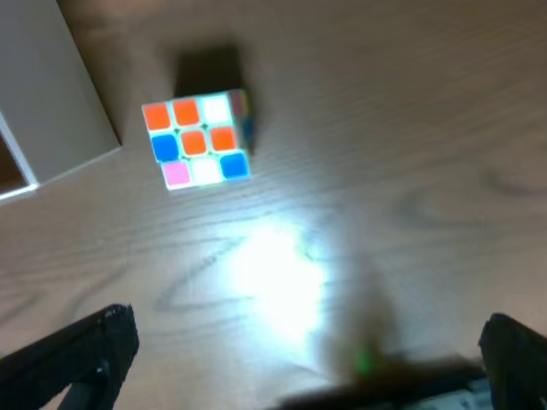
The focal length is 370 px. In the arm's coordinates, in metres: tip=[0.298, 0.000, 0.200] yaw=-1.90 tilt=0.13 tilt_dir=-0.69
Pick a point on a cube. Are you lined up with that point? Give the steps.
Cube: at (198, 125)
Going straight down, the gripper lands at: (294, 168)
Error right in the picture ≈ -0.060 m
Error up in the picture ≈ 0.039 m
Picture right, in the arm's axes = (cos(yaw), sin(yaw)) = (cos(-1.90), sin(-1.90)) = (-0.323, -0.946)
Picture up, in the arm's axes = (-sin(yaw), cos(yaw)) = (0.946, -0.323)
Move = error right · picture right + error up · picture up = -0.060 · (-0.323, -0.946) + 0.039 · (0.946, -0.323) = (0.056, 0.044) m
Goal = tip + move = (0.298, 0.000) + (0.056, 0.044) = (0.354, 0.044) m
Length of the move = √(0.056² + 0.044²) = 0.071 m
Lined up (within 0.02 m)? 0.071 ≥ 0.02, so no
